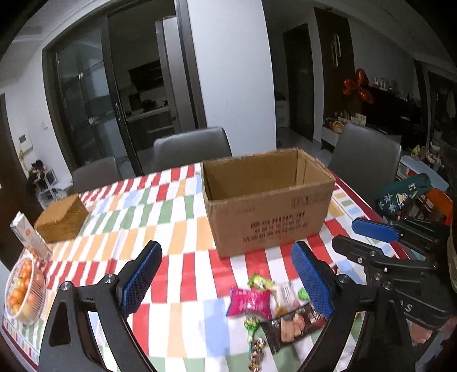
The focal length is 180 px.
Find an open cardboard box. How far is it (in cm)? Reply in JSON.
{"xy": [268, 217], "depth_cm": 28.9}
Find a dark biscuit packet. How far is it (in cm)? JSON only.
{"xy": [294, 323], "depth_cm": 20.2}
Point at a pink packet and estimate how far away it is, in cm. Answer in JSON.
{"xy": [250, 303], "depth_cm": 23.7}
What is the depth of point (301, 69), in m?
2.31
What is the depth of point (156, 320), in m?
0.24
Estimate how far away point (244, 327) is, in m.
0.23
